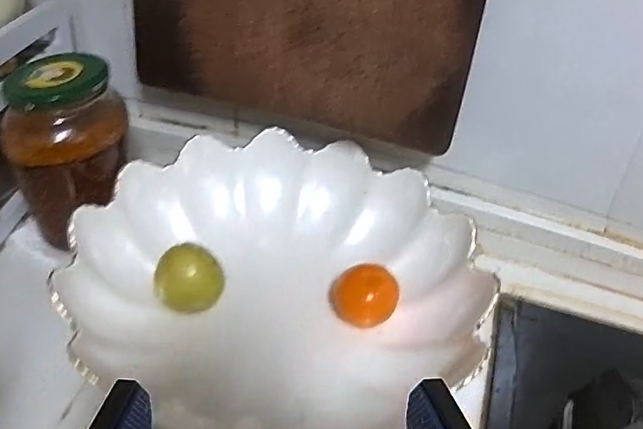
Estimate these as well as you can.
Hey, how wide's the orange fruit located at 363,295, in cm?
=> Just about 4.6 centimetres.
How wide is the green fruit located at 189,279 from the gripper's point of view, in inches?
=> The green fruit located at 189,279: about 1.9 inches.
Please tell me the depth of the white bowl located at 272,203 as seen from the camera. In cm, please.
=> I'd say 43.8 centimetres.
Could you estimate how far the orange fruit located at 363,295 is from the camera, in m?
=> I'd say 0.353 metres.
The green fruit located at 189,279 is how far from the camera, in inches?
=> The camera is 13.6 inches from the green fruit located at 189,279.
